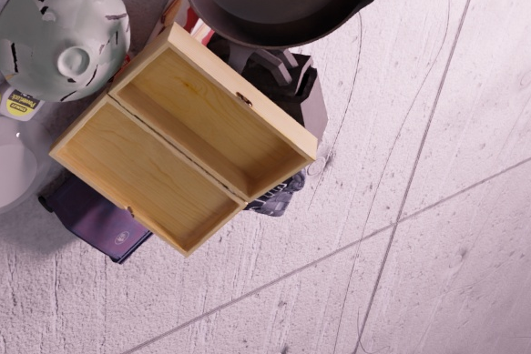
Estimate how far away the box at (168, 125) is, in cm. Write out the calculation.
Edges: (132, 59), (282, 183)
True size ≈ 25.3 cm
Apparent size = √((282 − 132)² + (183 − 59)²) = 195 px
Focal length ≈ 840 px
Depth = focal length × true size ÷ apparent size = 840 × 25.3 ÷ 195 = 109.0 cm
